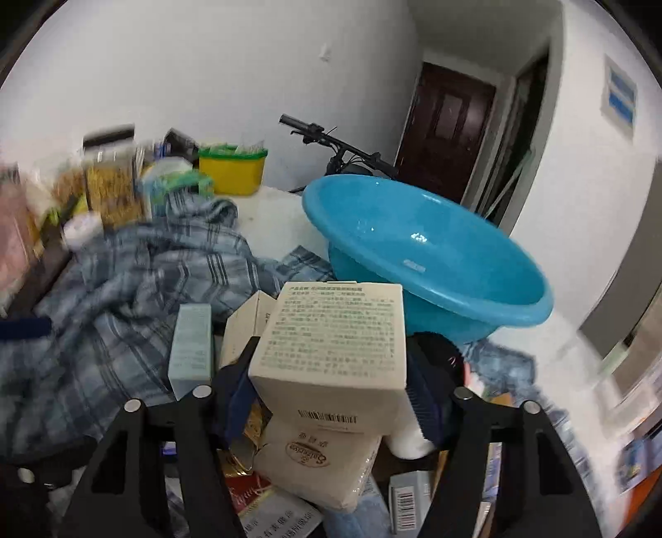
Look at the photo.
camera depth of the blue plastic basin at 455,265 ... 398 millimeters
3D dist the surface at 434,162 to the cream carton at 331,339 ... 4177 millimeters
distance from camera to the surface at 271,384 ... 89 millimeters
the cream carton at 331,339 depth ... 98 millimeters
depth reading for the surface at 383,241 ... 412 millimeters
lens-to-surface at 130,148 distance ... 261 millimeters
the surface at 434,162 camera range ... 3475 millimeters
